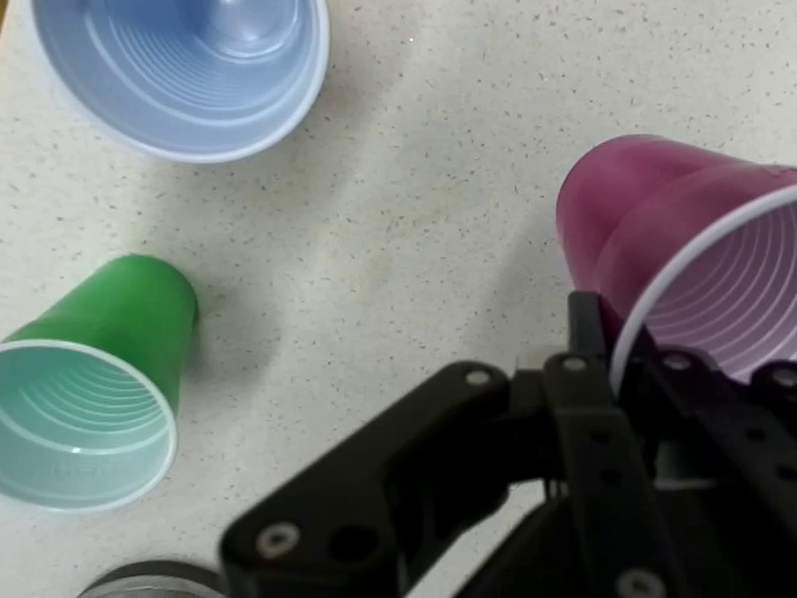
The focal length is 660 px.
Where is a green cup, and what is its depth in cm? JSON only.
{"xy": [57, 411], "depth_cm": 30.9}
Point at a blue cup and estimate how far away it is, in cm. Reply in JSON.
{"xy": [182, 29], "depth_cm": 29.4}
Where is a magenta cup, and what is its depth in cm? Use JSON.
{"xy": [769, 261], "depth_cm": 21.5}
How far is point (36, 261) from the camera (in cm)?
36.0
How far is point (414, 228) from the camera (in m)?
0.384
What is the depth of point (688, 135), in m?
0.386
